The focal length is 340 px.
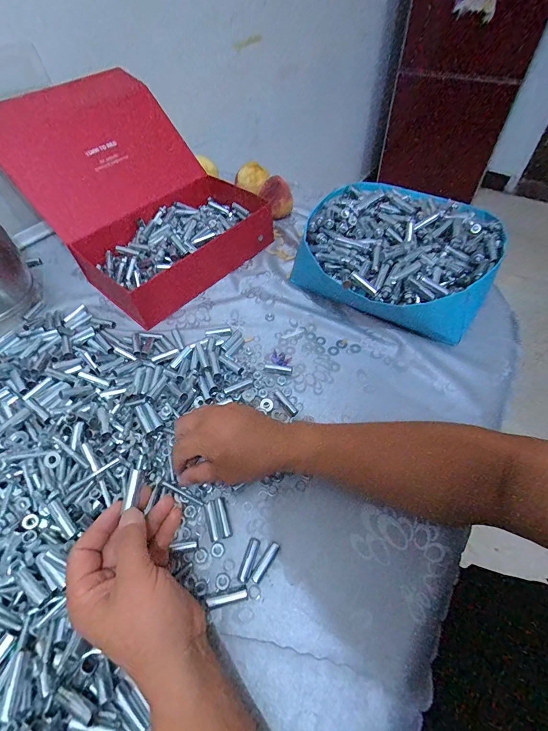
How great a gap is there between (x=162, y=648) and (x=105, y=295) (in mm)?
514

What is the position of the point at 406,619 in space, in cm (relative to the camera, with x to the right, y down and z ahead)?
(12.2, 23.3, 30.9)

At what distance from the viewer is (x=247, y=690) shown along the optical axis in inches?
11.13

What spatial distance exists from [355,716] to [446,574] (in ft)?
0.465

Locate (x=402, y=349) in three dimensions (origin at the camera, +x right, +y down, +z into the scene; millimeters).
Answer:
(184, -22, 481)

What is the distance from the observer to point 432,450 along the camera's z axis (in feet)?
1.063

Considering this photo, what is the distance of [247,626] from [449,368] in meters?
0.383

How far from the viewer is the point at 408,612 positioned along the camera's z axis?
31.2 cm

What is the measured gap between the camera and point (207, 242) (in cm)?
56.3

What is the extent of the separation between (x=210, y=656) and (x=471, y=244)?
0.570 metres

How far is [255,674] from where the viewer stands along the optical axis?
0.945 feet

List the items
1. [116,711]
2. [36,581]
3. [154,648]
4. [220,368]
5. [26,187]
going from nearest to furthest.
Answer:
1. [154,648]
2. [116,711]
3. [36,581]
4. [220,368]
5. [26,187]

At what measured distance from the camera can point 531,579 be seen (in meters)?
0.437

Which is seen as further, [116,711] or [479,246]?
[479,246]

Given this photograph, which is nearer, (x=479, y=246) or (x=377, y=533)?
(x=377, y=533)

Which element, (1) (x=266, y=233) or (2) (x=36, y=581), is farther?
(1) (x=266, y=233)

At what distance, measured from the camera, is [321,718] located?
0.273 meters

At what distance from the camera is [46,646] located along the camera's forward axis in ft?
0.933

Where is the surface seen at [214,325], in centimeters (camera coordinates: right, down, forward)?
(-9.2, -6.2, 52.4)

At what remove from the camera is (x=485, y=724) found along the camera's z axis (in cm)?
39.8

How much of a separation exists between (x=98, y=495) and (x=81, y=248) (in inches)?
16.27

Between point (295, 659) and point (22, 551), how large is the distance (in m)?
0.267

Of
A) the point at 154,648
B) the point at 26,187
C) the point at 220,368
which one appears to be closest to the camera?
the point at 154,648
